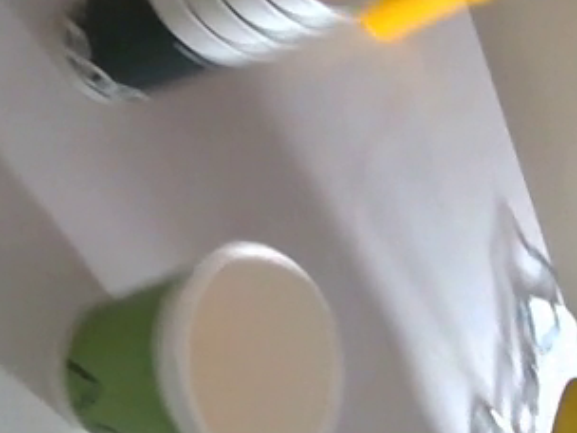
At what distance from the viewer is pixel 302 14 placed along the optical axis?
0.979ft

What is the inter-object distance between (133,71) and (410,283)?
0.31 m

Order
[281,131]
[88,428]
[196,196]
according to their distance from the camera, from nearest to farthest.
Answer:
1. [88,428]
2. [196,196]
3. [281,131]

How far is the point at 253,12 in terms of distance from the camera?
0.976ft

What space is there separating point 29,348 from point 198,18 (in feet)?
0.55

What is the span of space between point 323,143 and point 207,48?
8.92 inches

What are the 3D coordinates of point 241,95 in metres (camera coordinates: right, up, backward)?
(-0.031, 0.079, -0.484)

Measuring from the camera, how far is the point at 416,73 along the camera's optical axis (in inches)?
26.21

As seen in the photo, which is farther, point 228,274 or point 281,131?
point 281,131

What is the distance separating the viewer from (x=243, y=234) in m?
0.46

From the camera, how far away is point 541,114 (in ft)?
2.65

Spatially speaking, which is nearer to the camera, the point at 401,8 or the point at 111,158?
the point at 111,158

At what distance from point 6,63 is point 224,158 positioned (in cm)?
15.1

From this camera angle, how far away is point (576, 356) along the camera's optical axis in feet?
2.52

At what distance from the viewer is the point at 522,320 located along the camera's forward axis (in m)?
0.70

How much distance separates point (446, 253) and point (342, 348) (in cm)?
16.7

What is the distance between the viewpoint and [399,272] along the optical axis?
0.58 metres

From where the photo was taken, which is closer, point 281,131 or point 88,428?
point 88,428

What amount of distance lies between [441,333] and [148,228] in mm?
285

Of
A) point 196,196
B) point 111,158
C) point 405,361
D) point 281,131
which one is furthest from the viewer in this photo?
point 405,361

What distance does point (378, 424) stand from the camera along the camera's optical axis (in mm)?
519

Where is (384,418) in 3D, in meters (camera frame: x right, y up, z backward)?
(0.062, -0.133, -0.524)

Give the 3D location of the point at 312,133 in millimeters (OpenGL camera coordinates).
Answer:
(16, 59, -532)
